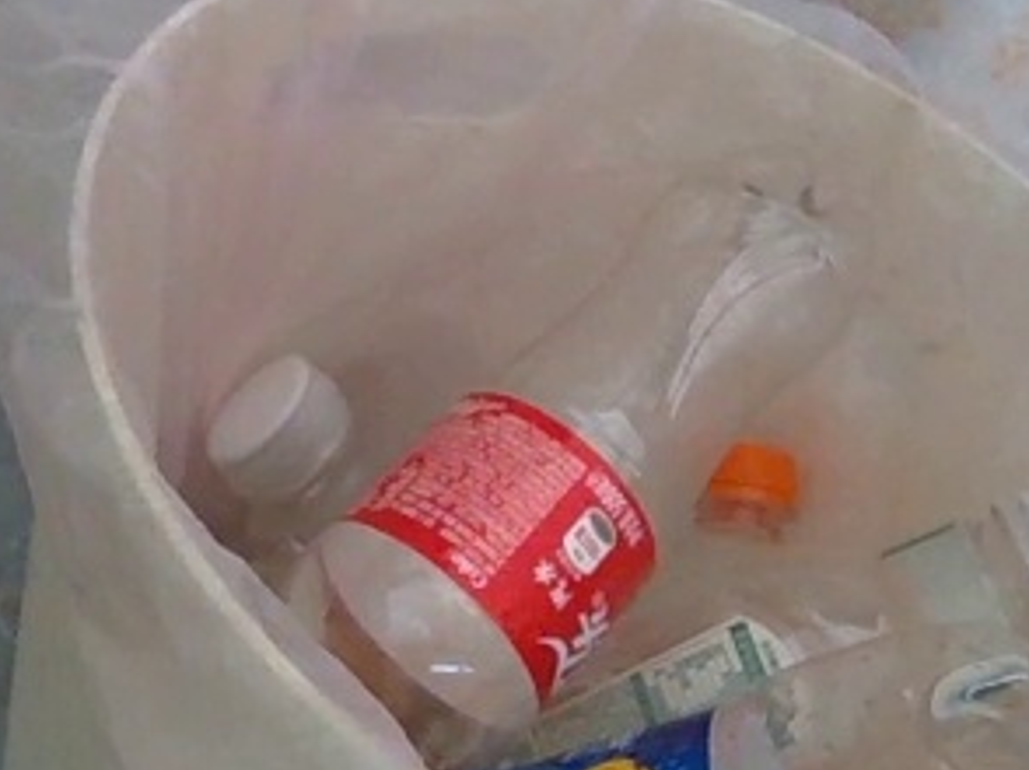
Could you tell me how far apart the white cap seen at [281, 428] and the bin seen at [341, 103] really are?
3.6 inches

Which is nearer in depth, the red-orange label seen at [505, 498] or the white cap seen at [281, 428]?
the red-orange label

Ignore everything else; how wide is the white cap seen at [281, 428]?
1.6 inches

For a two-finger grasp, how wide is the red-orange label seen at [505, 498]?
2.2 inches

